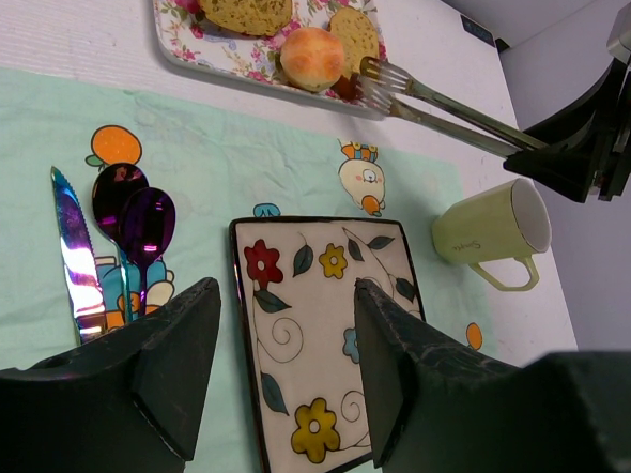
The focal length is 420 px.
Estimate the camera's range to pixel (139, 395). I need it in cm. That's 7.5 cm.
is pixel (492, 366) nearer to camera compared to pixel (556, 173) yes
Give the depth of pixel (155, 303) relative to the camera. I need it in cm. Estimated at 29.3 cm.
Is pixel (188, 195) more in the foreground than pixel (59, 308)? no
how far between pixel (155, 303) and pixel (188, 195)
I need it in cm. Approximately 8.9 cm.
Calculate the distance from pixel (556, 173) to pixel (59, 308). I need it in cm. approx 41.3 cm
